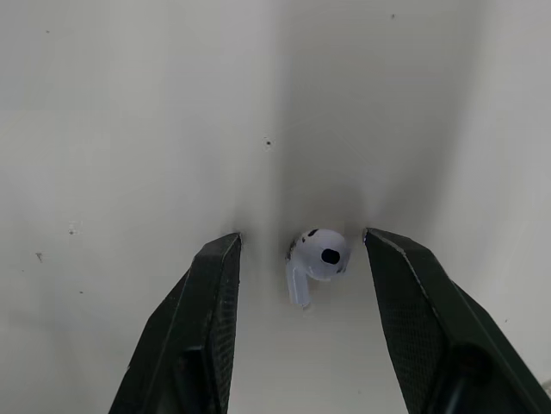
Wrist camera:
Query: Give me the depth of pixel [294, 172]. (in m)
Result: 0.10 m
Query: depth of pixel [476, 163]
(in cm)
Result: 10 cm
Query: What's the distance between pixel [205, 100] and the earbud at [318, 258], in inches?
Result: 2 in
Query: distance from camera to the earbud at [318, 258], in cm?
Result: 10 cm
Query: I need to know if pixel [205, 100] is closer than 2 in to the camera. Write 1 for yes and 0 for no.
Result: 0
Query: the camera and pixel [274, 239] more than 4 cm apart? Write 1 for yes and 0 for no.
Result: 1
